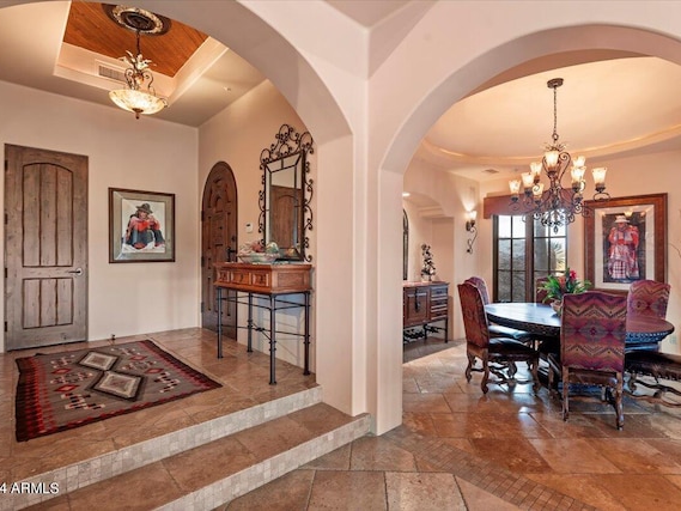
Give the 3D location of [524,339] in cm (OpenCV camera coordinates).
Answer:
(219, 99, 402)

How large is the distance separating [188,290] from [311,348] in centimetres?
285

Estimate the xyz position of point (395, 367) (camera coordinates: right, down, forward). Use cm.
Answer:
(43, 87, 266)

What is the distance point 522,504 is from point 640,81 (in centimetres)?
358

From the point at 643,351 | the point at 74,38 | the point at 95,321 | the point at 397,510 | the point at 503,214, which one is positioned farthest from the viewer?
the point at 503,214

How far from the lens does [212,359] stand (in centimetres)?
366

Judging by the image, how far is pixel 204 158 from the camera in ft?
17.2

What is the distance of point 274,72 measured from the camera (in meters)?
2.52

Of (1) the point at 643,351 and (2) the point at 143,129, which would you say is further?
(2) the point at 143,129

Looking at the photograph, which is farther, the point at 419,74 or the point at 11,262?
the point at 11,262

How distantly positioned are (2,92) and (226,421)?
458 cm

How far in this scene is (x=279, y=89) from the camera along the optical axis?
8.82 feet

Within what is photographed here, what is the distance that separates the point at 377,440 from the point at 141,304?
3.93m

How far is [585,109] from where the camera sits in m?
3.61

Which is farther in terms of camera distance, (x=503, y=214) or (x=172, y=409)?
(x=503, y=214)

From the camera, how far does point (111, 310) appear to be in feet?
15.5

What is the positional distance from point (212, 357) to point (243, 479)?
6.45ft

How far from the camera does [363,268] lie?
2.62 meters

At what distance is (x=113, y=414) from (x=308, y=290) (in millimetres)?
1651

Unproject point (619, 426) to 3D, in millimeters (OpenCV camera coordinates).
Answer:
(2236, 1370, 2682)

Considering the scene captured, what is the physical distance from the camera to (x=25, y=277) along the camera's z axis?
166 inches

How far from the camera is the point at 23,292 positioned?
420 cm

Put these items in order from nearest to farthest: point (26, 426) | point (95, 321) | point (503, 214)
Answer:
1. point (26, 426)
2. point (95, 321)
3. point (503, 214)
